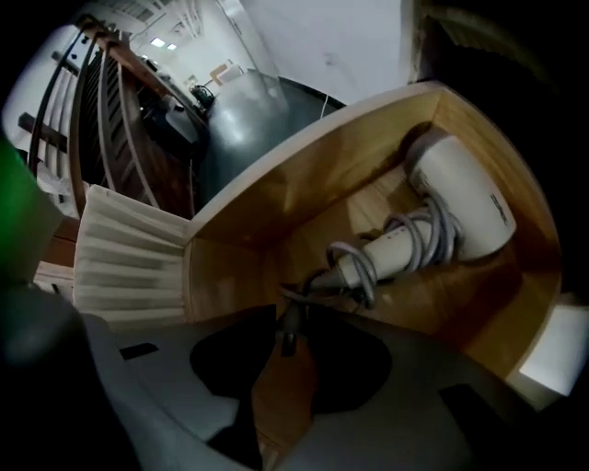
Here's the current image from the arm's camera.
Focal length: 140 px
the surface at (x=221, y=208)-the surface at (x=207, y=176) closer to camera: the surface at (x=221, y=208)
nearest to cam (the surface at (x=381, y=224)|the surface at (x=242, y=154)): the surface at (x=381, y=224)
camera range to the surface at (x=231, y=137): 114.9 cm
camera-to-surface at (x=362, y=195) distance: 14.8 cm
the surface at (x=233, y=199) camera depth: 8.2 cm
